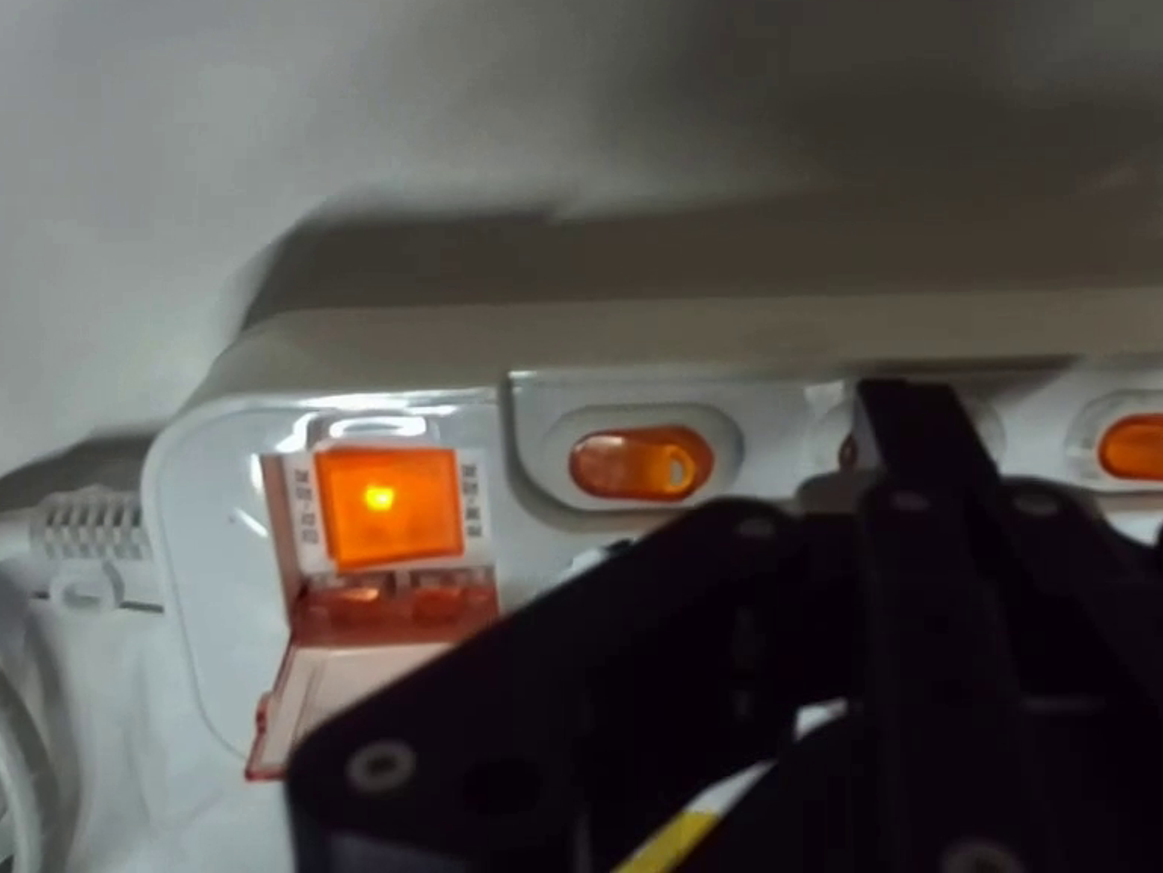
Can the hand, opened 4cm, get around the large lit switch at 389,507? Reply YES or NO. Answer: YES
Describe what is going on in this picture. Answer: A black robotic gripper reaches over a white power strip with orange switches. One square switch at the left end is glowing, and a clear reddish cover hangs open below it. The strip rests against a plain pale surface, with a white cable coming out of its left end.
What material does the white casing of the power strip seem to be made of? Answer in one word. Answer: Plastic
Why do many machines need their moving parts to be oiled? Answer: Oil reduces friction, so the parts move smoothly and wear out more slowly.
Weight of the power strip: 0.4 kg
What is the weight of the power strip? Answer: 0.4 kg
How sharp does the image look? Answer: Somewhat soft and blurry
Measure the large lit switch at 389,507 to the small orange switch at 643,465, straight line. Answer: ~3.8cm
